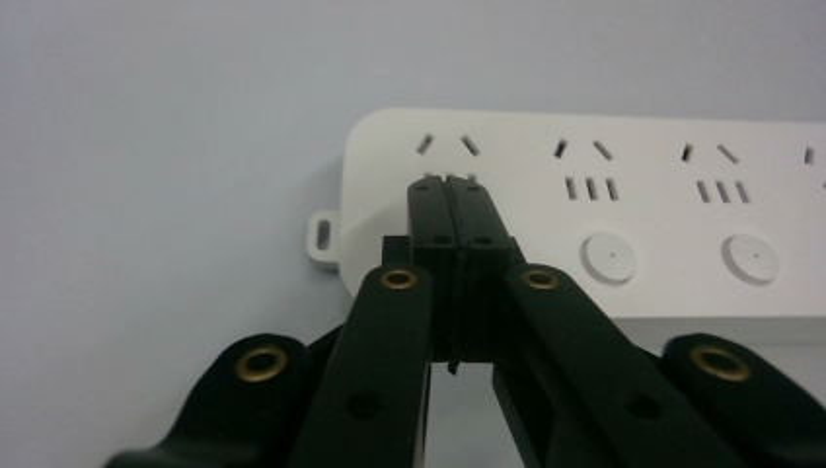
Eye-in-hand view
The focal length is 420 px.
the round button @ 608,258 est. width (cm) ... 1.5
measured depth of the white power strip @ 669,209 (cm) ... 12.6
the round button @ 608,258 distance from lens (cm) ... 11.6
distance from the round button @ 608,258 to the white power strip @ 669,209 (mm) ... 29
